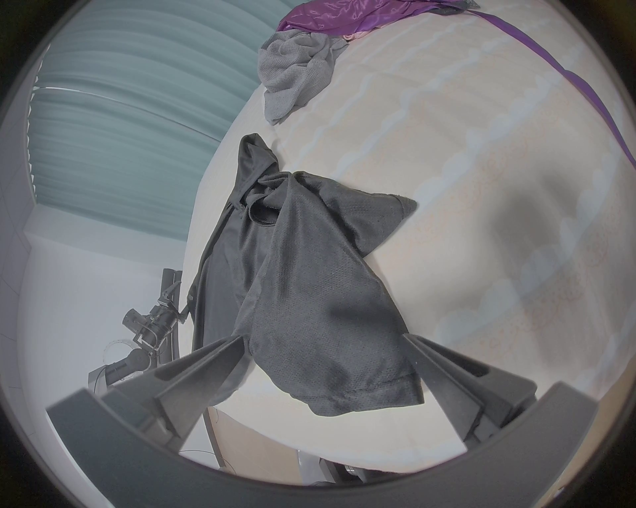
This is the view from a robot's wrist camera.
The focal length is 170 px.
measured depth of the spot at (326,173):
6.5 inches
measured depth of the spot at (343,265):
4.8 inches
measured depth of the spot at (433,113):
3.8 inches
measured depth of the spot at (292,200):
6.2 inches
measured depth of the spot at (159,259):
69.7 inches
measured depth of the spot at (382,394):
3.3 inches
